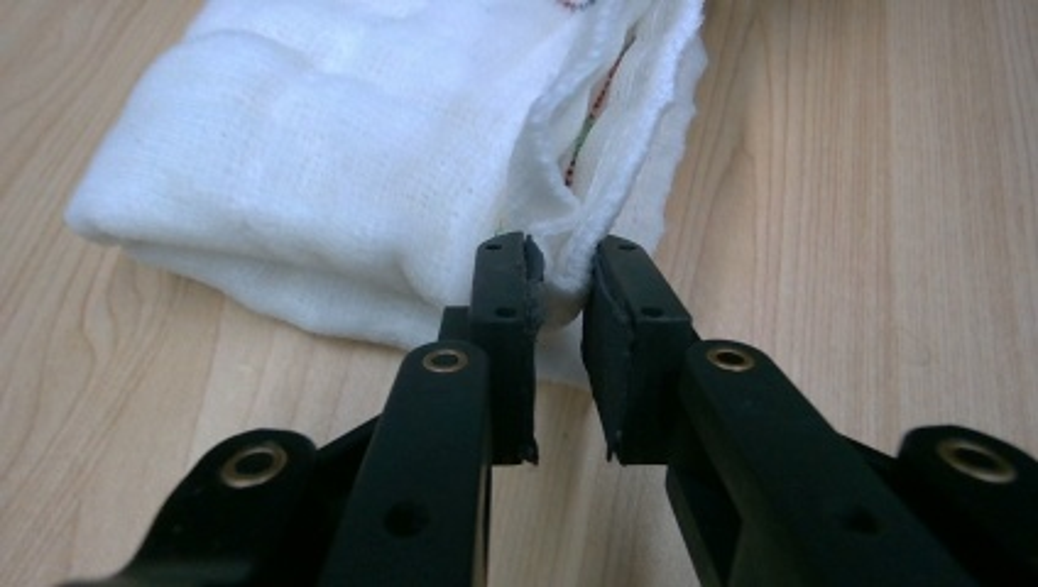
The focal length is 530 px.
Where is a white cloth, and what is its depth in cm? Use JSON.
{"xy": [343, 135], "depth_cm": 12.1}
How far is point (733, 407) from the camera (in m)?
0.063
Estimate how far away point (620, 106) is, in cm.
10.6
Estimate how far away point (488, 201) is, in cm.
10.7
